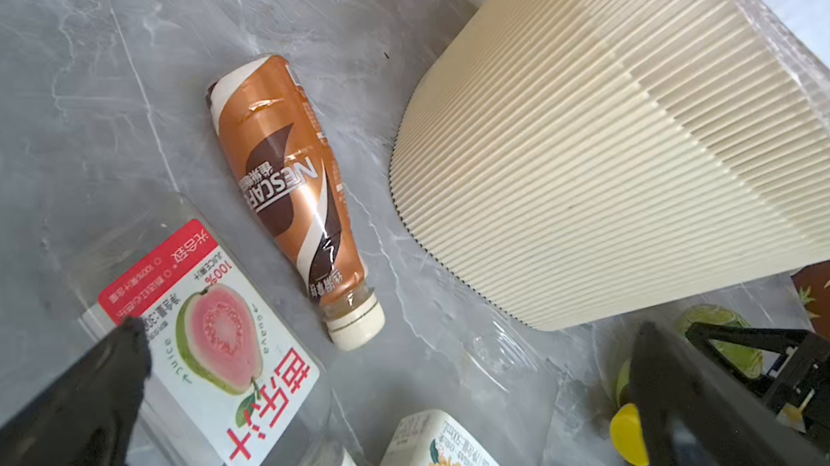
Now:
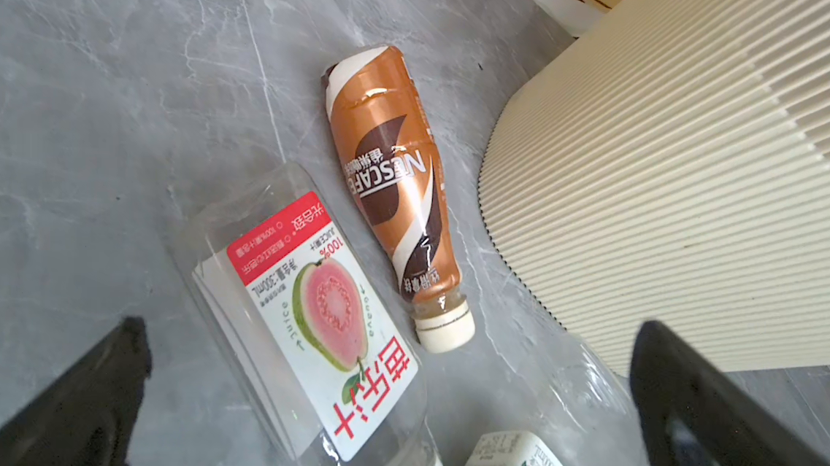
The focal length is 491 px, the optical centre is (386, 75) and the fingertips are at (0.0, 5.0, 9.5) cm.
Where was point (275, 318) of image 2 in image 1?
[158, 357]
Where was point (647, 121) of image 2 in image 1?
[522, 97]
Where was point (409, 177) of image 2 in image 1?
[302, 184]
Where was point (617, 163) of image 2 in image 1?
[504, 141]
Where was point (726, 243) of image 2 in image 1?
[602, 200]
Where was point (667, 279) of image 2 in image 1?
[560, 239]
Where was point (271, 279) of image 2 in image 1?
[151, 318]
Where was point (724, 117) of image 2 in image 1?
[582, 84]
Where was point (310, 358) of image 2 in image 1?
[199, 389]
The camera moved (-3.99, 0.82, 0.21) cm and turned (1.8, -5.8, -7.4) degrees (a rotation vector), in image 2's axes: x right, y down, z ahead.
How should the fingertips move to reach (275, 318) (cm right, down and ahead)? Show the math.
In image 1: (158, 357)
Lens distortion: small
With the camera's turn undone = (158, 357) rotated by (-1.8, 5.8, 7.4) degrees = (179, 337)
Shift in x = 179 - 275 = -96 px
Pixels from centre = 179 - 386 = -207 px
Depth = (focal length × move right - pixels from centre × move ahead) / shift = (491 × (-3.99) - (-207) × 0.21) / (-96) = (-1959.09 - (-43.47)) / (-96) = -1915.62 / (-96) = 20.0 cm
Right of the camera ≈ -4.5 cm
Down from the camera ≈ 9.3 cm
From the fingertips = (right, down, depth) - fingertips = (-4.5, 9.3, 20.0) - (0.0, 5.0, 9.5) = (-4.5, 4.3, 10.5) cm
If I closed now, would that point be between the fingertips? no
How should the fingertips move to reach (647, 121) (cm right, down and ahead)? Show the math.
In image 1: (522, 97)
Lens distortion: small
With the camera's turn undone = (522, 97) rotated by (-1.8, 5.8, 7.4) degrees = (572, 135)
Shift in x = 572 - 647 = -75 px
Pixels from centre = 572 - 386 = 186 px
Depth = (focal length × move right - pixels from centre × move ahead) / shift = (491 × (-3.99) - 186 × 0.21) / (-75) = (-1959.09 - 39.06) / (-75) = -1998.15 / (-75) = 26.6 cm
Right of the camera ≈ 14.1 cm
Down from the camera ≈ 2.3 cm
From the fingertips = (right, down, depth) - fingertips = (14.1, 2.3, 26.6) - (0.0, 5.0, 9.5) = (14.1, -2.7, 17.1) cm
If I closed now, would that point be between the fingertips? no
